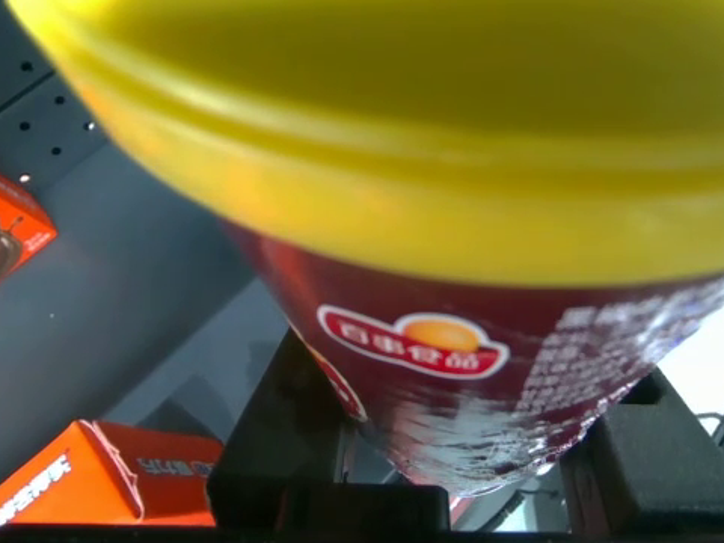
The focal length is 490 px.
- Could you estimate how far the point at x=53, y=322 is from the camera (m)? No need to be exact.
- 0.30 metres
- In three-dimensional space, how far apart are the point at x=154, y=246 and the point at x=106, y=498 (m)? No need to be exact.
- 0.19 metres
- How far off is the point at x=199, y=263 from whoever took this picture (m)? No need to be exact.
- 0.30 metres
